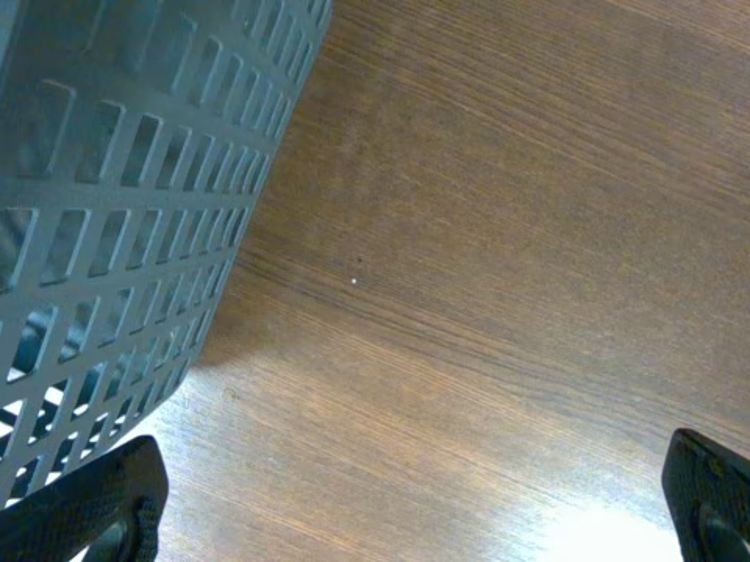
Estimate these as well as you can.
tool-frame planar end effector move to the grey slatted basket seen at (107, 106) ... left by 9 centimetres and up by 5 centimetres
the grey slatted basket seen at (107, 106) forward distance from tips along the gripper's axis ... 9 centimetres
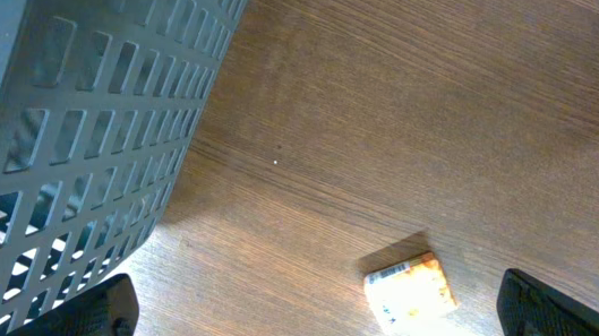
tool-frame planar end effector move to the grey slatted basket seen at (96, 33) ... left by 9 centimetres and up by 5 centimetres
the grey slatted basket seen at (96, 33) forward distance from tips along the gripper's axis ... 9 centimetres
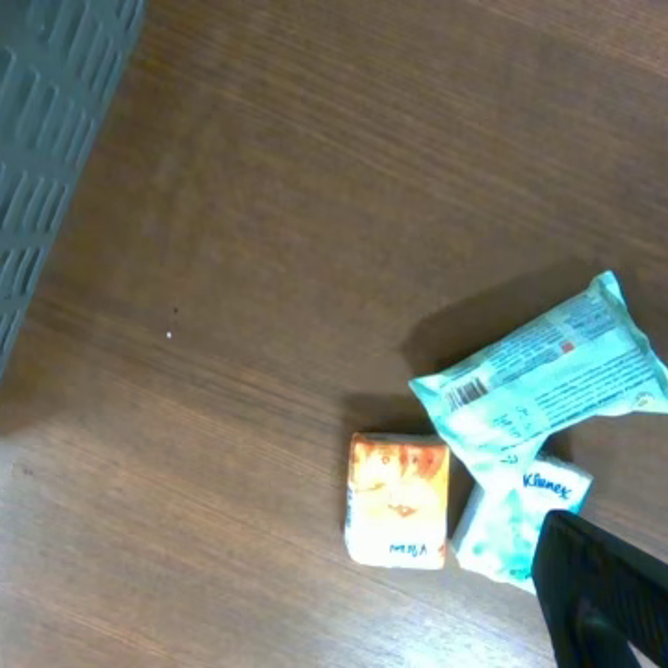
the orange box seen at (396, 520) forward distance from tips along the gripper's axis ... 19 centimetres
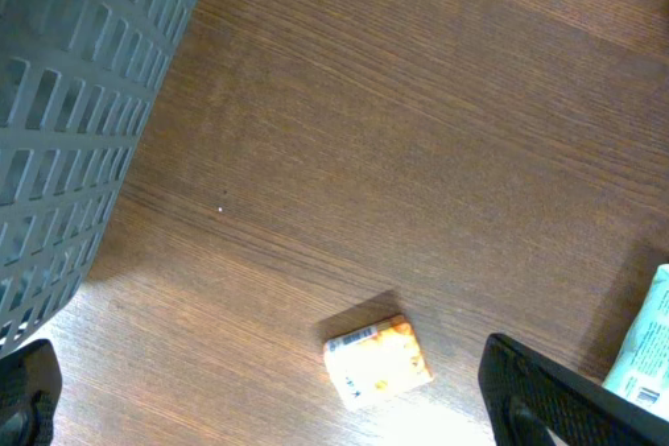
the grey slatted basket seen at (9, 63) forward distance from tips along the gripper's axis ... 9 centimetres
